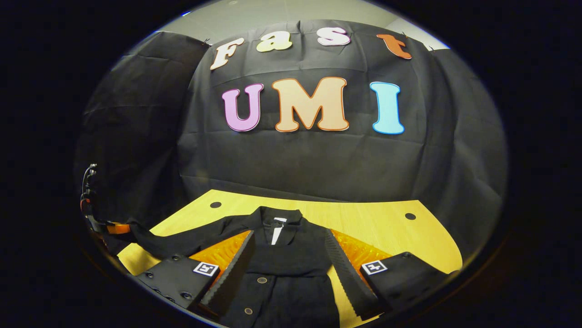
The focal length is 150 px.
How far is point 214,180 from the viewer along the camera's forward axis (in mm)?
961

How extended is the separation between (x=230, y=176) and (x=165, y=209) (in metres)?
0.634

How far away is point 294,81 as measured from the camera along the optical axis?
595mm

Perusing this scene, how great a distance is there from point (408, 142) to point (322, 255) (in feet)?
2.197

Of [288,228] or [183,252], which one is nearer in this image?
[183,252]

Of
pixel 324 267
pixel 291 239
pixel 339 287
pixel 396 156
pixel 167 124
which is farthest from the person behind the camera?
pixel 167 124

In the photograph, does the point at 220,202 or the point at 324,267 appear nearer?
the point at 324,267

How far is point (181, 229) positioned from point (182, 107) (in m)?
0.988

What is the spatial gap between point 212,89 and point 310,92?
2.168ft

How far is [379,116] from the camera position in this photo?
0.543m

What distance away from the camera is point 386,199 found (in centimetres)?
64.6

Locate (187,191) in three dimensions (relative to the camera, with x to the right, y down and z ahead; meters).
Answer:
(-0.872, 0.124, 1.087)

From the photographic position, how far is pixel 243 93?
0.701 m

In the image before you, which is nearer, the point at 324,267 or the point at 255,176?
the point at 324,267

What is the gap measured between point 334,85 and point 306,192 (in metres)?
0.632

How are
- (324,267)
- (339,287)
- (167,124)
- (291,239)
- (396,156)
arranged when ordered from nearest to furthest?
(339,287) → (324,267) → (291,239) → (396,156) → (167,124)

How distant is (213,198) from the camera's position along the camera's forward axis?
685mm

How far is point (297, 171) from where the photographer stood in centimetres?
76.4

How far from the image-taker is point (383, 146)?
585 mm

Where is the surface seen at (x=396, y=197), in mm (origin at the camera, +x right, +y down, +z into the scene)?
(558, 108, 624)

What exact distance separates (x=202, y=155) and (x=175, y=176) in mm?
330

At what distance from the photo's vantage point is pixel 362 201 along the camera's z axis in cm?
69.7

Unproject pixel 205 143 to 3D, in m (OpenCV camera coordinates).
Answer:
(-0.563, -0.272, 0.887)
